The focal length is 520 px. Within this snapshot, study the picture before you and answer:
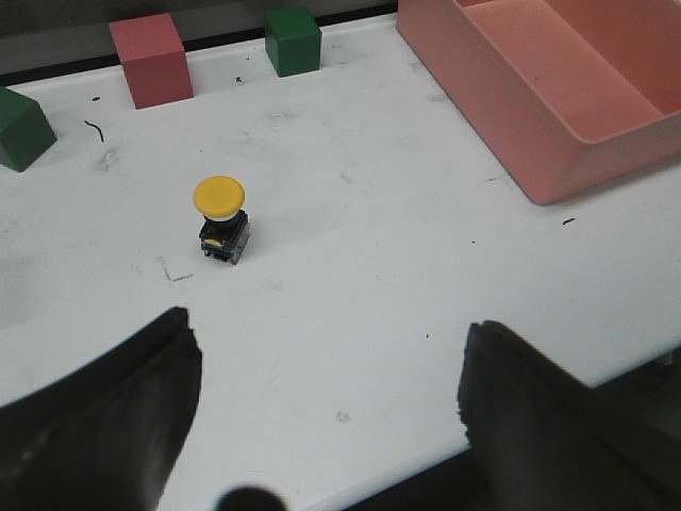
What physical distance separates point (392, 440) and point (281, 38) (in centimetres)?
39.6

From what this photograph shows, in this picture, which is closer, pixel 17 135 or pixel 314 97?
pixel 17 135

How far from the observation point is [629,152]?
48.1 centimetres

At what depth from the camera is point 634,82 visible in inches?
24.30

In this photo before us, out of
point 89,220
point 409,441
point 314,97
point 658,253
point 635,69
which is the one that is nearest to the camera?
point 409,441

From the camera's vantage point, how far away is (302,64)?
1.882ft

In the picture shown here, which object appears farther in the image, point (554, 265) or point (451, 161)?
point (451, 161)

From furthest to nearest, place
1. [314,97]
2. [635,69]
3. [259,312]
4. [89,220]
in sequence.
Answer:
1. [635,69]
2. [314,97]
3. [89,220]
4. [259,312]

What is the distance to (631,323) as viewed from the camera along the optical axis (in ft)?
1.47

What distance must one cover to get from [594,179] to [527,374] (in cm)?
46.7

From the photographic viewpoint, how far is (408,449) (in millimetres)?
376

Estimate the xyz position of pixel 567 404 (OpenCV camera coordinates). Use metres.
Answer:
(0.034, 0.026, 0.079)

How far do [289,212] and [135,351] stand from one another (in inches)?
15.51

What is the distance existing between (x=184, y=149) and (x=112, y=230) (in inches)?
4.21

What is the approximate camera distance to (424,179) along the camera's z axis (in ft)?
1.70

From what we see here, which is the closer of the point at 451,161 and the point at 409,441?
the point at 409,441

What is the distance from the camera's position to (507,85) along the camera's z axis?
0.48 m

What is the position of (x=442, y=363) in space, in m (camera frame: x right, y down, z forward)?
(0.080, 0.104, 0.414)

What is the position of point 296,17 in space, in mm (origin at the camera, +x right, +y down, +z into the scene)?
(-48, -227, 557)

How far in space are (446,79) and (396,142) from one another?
10.0 centimetres

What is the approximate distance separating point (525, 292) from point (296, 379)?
8.33 inches

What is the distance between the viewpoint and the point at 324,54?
1.983 ft

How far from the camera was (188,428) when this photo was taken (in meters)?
0.11
